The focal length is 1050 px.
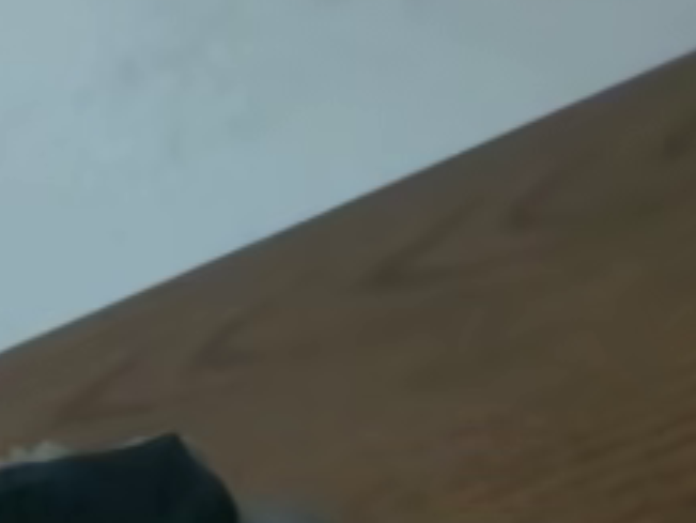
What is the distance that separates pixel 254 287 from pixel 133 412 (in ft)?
0.394

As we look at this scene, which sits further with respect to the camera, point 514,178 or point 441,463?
point 514,178

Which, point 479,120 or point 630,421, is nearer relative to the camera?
point 630,421

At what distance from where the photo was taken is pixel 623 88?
754 mm

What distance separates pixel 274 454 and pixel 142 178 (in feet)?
0.729

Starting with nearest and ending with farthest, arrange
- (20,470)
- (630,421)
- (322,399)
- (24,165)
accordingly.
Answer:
(20,470) < (630,421) < (322,399) < (24,165)

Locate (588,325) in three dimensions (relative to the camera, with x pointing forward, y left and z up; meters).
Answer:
(0.549, -0.121, -0.032)

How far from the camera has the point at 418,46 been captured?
2.272 ft

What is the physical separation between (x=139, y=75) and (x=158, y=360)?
0.578 feet

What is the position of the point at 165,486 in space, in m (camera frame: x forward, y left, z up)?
(0.363, 0.064, -0.077)

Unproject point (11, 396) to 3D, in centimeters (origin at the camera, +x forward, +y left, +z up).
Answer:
(63.5, 20.8, -8.3)

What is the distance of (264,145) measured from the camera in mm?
685

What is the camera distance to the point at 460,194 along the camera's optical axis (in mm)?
694

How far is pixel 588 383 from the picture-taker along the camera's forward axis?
515mm

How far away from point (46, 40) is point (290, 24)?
153 millimetres

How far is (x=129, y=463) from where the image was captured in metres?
0.372

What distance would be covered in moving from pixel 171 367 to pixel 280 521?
199 millimetres

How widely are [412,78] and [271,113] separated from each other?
0.329 ft

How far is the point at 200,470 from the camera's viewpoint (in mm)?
364

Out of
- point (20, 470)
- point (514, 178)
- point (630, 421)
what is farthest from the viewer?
point (514, 178)

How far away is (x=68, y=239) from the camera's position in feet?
2.185

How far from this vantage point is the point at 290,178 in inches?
27.59

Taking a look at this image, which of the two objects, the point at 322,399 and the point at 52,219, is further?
the point at 52,219
